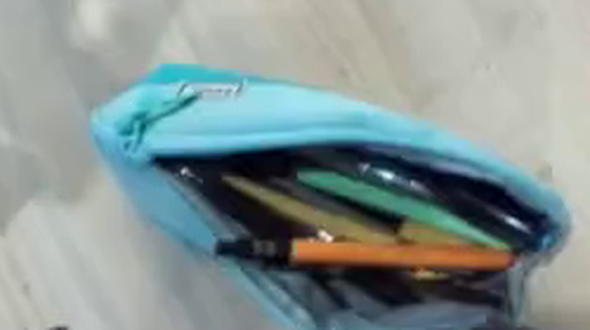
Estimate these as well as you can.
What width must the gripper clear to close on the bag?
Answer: 9.8 cm.
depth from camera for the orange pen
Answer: 39.1 cm.
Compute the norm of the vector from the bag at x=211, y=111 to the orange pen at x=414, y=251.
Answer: 11.0 cm.
